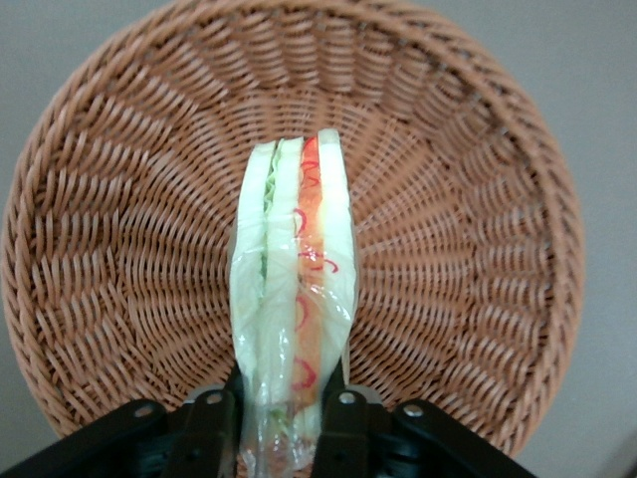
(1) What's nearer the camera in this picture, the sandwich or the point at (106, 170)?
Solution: The sandwich
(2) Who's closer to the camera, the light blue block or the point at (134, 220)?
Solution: Not found
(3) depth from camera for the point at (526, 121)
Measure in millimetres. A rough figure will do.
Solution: 182 mm
